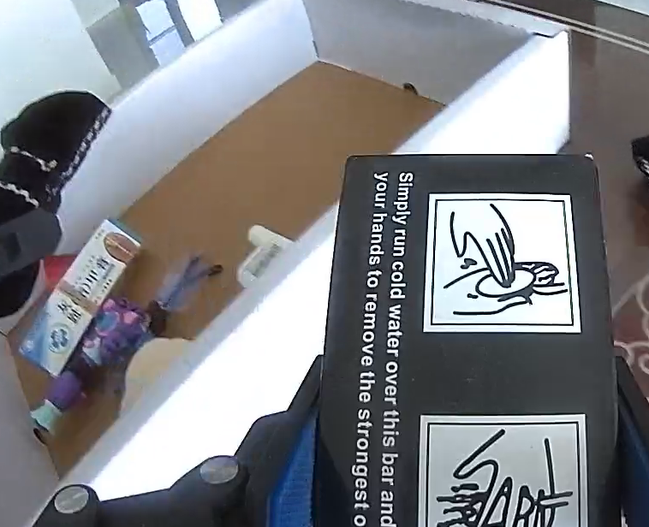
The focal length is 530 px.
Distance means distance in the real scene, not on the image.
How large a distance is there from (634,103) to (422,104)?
0.622 feet

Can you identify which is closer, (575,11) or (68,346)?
(68,346)

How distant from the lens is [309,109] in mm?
504

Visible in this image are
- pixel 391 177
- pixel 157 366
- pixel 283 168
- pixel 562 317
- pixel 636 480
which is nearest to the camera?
pixel 636 480

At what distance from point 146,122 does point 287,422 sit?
17.58 inches

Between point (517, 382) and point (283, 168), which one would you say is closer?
point (517, 382)

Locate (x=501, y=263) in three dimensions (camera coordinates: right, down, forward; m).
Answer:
(0.035, 0.000, 0.101)

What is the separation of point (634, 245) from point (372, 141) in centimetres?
23.7

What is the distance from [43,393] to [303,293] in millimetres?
301

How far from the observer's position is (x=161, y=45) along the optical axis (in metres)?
2.34

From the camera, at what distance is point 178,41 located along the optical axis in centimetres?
229.8

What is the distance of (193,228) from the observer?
17.87 inches

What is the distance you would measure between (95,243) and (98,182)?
81 millimetres

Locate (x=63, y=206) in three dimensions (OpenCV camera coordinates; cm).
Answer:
(-25.5, -4.9, 46.2)

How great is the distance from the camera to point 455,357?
0.10m

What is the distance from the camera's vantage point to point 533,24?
0.31 metres

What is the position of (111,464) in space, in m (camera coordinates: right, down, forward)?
(-0.104, 0.092, 0.221)

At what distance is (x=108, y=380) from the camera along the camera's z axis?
0.38 m

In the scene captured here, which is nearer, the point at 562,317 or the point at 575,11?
the point at 562,317

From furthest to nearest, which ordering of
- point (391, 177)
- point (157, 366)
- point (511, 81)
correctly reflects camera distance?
point (157, 366)
point (511, 81)
point (391, 177)

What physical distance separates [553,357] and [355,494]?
0.150 ft

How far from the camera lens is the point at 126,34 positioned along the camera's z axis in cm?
266.2

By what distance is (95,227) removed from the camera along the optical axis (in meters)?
0.49
